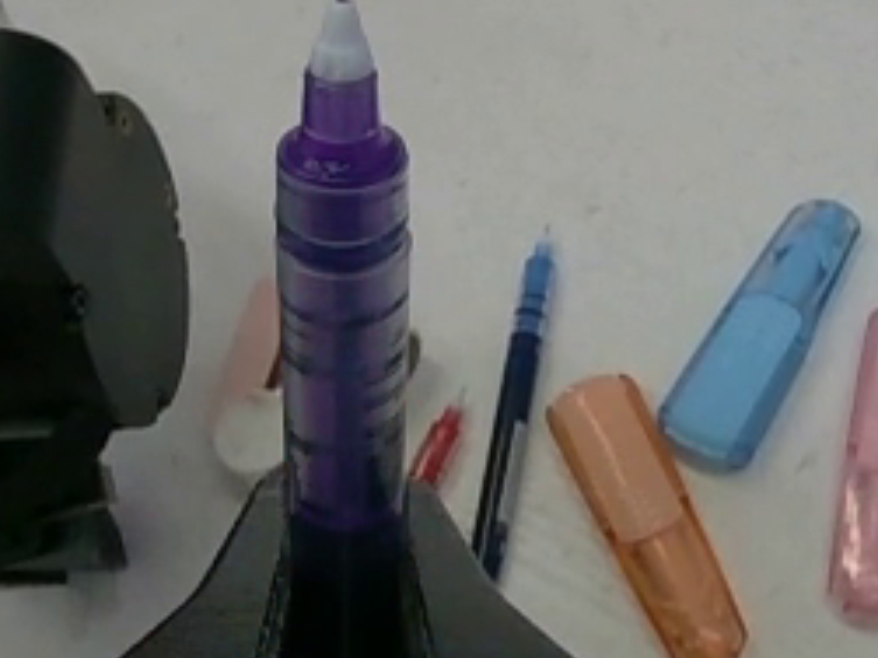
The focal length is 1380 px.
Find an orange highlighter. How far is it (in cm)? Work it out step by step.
Position in the image: (606, 435)
Edge pixels: (609, 548), (690, 507)
Span in the image = sqrt((690 - 609)**2 + (548 - 507)**2) = 91 px
Real span ~ 2.4 cm
Depth = focal length * real span / span in the image = 1380 * 2.4 / 91 = 36.4 cm
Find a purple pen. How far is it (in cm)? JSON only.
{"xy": [344, 169], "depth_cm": 9.6}
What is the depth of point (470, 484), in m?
0.390
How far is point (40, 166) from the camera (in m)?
0.202
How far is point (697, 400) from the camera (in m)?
0.370
